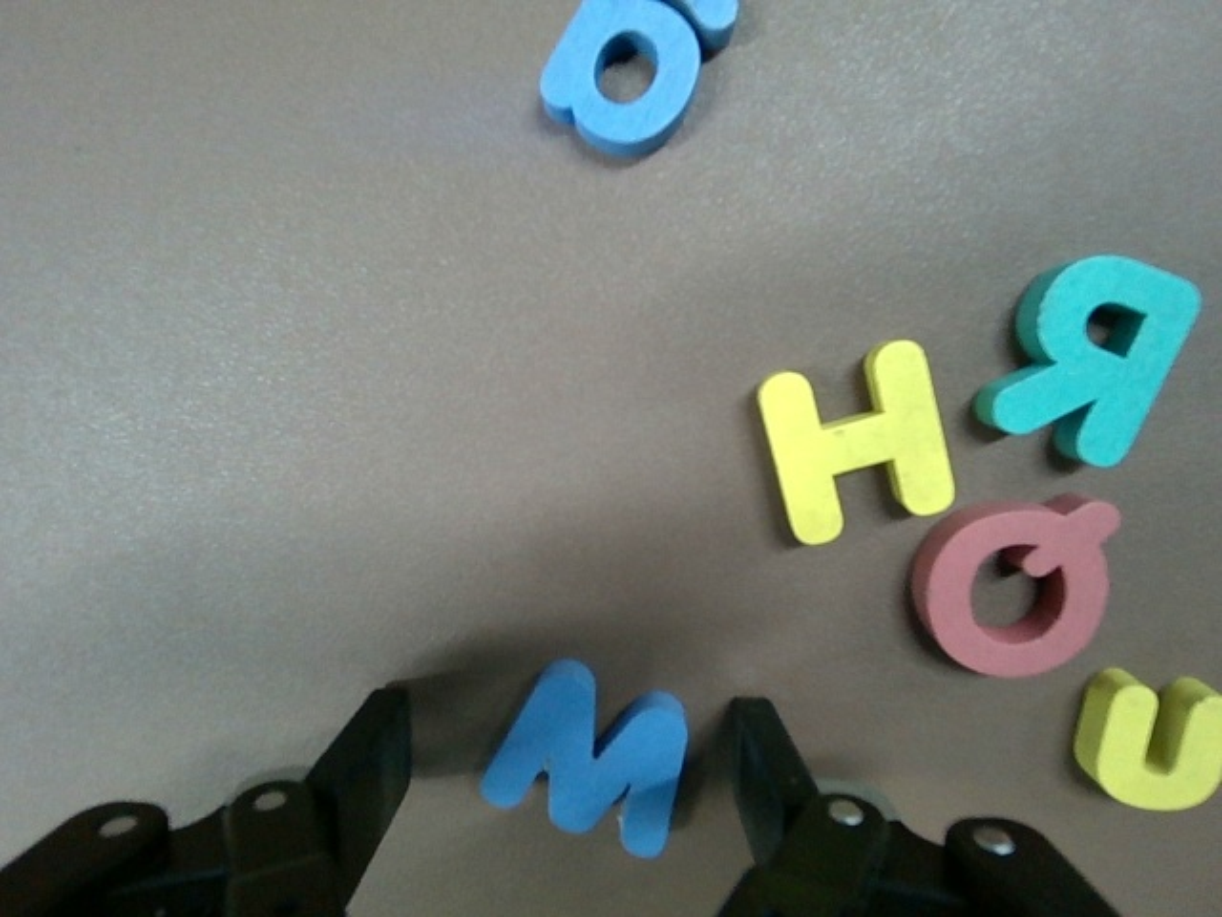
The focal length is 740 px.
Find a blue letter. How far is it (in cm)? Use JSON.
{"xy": [634, 763], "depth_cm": 14.3}
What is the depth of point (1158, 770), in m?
0.140
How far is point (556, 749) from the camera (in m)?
0.143
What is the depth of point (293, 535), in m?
0.146
